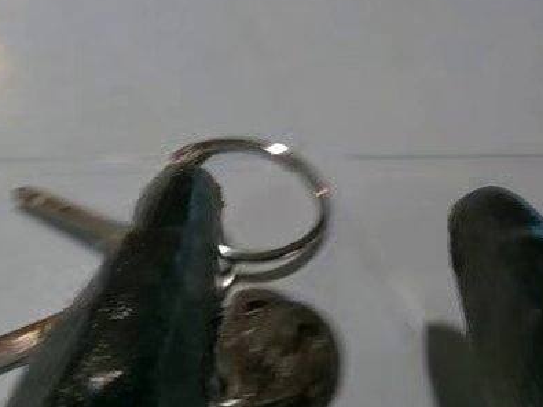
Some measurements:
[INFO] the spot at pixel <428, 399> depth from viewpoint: 107 mm
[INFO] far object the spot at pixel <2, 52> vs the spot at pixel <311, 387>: the spot at pixel <2, 52>
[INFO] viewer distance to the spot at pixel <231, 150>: 144 mm
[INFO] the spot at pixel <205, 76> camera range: 164 mm
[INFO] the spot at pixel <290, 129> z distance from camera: 153 mm
